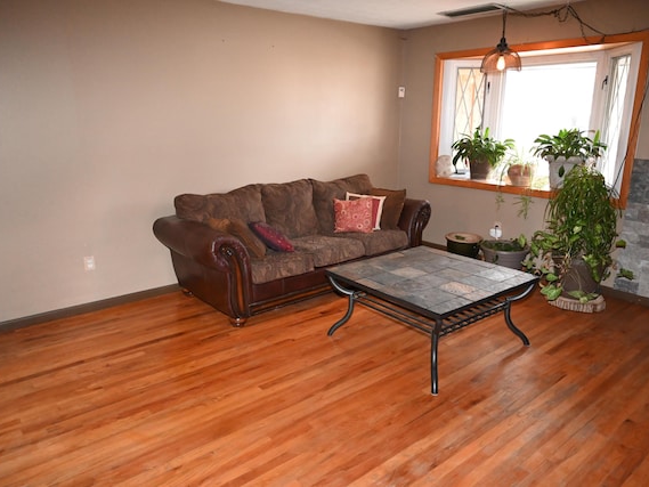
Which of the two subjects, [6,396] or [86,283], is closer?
[6,396]

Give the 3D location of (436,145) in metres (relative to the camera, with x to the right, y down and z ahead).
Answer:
(1.27, -1.11, 5.41)

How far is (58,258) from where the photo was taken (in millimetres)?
3658

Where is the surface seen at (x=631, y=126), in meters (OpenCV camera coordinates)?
(2.48, -0.95, 3.84)

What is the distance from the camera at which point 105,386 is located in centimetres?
280

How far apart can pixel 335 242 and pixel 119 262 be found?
5.93ft

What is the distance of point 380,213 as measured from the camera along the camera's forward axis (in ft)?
15.4

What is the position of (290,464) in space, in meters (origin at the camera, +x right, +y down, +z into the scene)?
(-0.15, 1.00, 2.17)

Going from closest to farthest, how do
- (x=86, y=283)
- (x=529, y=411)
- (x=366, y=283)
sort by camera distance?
(x=529, y=411) < (x=366, y=283) < (x=86, y=283)

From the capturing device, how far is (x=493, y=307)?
312 centimetres

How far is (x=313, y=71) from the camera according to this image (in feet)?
15.7

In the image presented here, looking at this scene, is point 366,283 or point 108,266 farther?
point 108,266

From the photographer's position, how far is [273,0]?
13.0 feet

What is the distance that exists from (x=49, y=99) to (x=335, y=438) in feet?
9.91

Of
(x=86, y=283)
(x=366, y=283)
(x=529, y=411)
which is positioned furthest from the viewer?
(x=86, y=283)

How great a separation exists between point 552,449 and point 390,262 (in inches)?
61.7

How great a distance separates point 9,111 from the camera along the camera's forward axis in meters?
3.30

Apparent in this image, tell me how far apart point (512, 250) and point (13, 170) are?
4128 mm

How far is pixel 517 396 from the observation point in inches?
106

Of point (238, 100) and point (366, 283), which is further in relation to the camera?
point (238, 100)

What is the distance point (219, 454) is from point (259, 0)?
347 cm

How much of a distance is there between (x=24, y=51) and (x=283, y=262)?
229 cm

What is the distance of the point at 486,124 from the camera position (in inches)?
209
